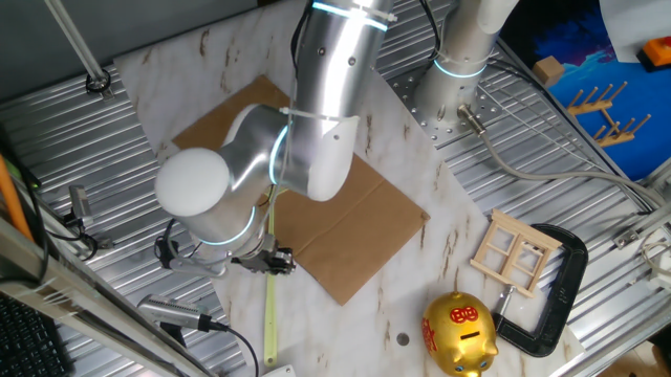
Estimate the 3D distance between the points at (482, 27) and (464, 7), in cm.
5.4
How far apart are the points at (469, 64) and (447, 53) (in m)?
0.05
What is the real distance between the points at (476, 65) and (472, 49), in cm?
5.6
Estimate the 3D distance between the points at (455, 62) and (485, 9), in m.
0.16
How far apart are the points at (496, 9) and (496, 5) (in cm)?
1.3
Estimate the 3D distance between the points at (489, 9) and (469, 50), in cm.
12.2
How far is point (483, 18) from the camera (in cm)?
92.0
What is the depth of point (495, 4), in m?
0.89
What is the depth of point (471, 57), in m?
1.02
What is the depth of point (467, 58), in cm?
102.6
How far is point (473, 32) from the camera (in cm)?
96.6
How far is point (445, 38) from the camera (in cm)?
102.2
